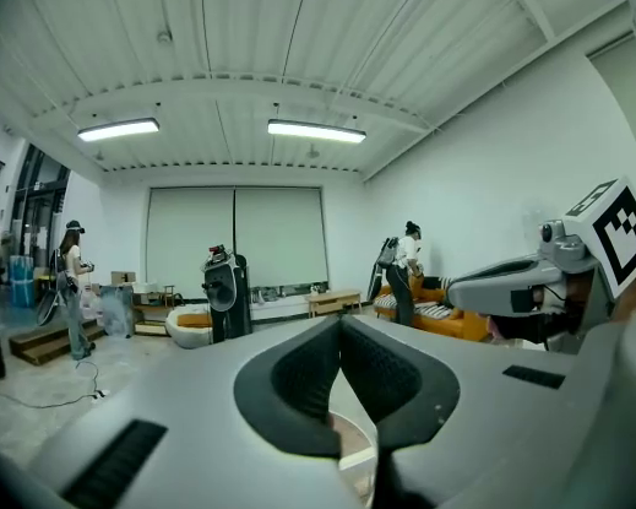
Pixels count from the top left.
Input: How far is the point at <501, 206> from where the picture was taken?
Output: around 1.5 metres
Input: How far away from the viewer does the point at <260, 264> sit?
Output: around 3.7 metres
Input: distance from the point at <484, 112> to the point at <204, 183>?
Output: around 4.8 metres
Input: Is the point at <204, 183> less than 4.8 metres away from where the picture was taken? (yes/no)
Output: yes
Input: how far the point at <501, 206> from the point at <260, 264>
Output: around 4.0 metres
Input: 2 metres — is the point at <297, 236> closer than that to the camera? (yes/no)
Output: no
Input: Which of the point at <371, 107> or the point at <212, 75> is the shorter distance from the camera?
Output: the point at <212, 75>
